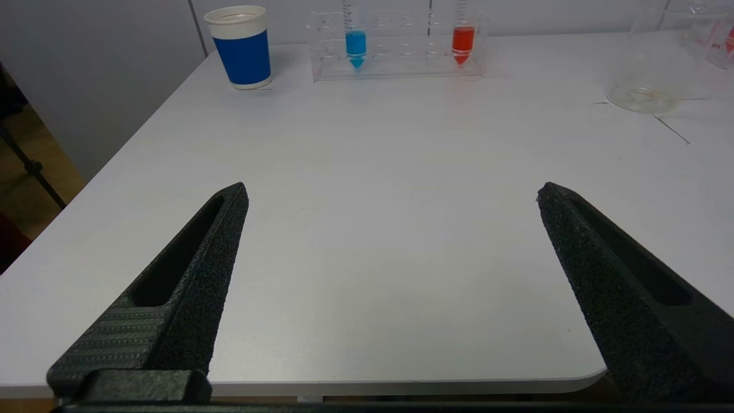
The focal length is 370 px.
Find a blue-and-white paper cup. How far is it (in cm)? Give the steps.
Location: (238, 24)
Edges: (218, 49), (267, 45)
Apparent size = sqrt((267 - 218)^2 + (49 - 45)^2) = 49 px
Actual size: about 6.5 cm
Depth = focal length * actual size / apparent size = 370 * 6.5 / 49 = 49.1 cm
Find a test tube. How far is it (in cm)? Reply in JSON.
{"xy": [355, 35], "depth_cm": 50.5}
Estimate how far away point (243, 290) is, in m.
0.261
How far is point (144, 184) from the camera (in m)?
0.362
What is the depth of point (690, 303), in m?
0.073
